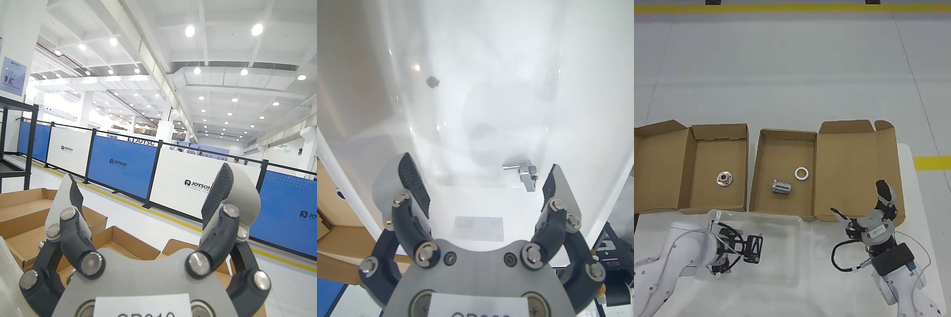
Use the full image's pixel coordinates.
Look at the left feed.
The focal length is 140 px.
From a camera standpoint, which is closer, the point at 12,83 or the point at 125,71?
the point at 12,83

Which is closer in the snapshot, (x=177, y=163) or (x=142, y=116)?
(x=177, y=163)

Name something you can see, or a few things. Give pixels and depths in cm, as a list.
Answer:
- boxes (24, 210): 57.7 cm

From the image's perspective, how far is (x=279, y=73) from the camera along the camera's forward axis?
135.94 inches

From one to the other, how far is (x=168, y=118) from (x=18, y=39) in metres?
4.180

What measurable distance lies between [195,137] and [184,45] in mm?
4094

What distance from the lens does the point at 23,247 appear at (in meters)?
0.402

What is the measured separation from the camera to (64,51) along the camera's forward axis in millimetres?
3677

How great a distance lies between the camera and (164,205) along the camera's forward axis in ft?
6.887

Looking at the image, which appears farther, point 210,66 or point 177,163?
point 210,66

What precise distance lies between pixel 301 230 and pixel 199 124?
595.4 cm

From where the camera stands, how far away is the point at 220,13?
2.332 meters

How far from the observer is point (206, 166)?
189.9 cm

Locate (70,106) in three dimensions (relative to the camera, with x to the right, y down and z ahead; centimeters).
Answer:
(-390.4, -221.0, 601.7)

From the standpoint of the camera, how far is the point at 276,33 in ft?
7.945

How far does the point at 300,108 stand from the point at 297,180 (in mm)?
4689

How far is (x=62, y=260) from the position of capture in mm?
373

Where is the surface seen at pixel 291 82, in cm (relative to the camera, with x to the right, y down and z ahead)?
(338.3, -192.1, 355.3)
